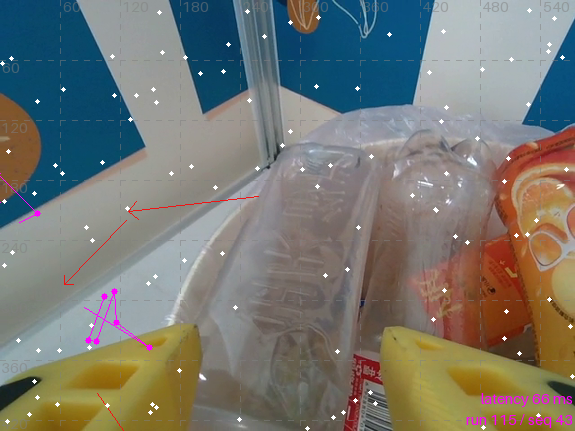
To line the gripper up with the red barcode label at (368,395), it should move 0.04 m to the right and 0.07 m down.
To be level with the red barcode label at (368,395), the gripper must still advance 0.04 m.
